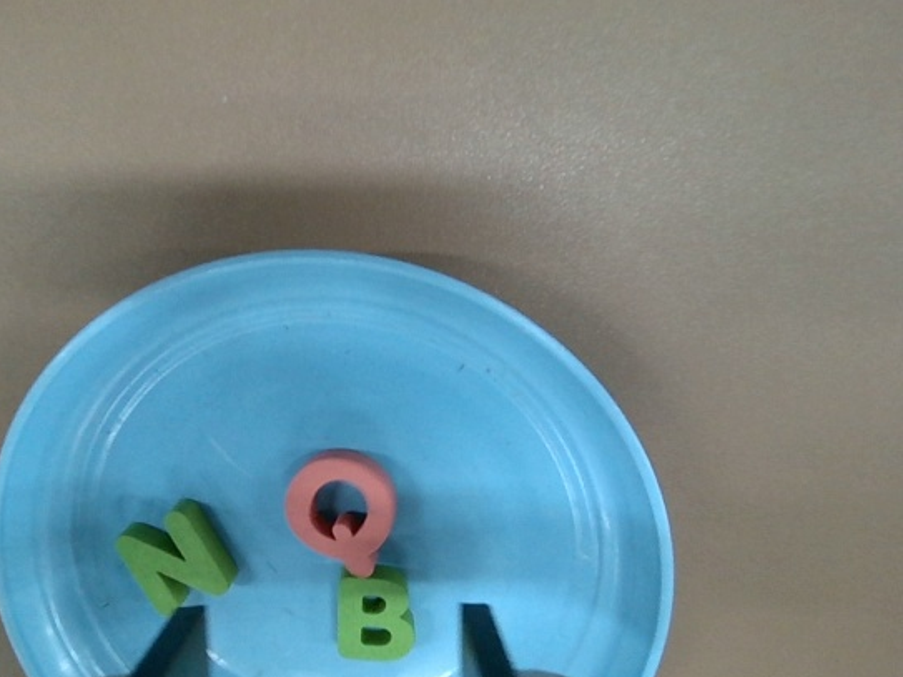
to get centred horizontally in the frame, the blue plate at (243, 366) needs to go right.
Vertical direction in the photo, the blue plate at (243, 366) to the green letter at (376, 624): down.
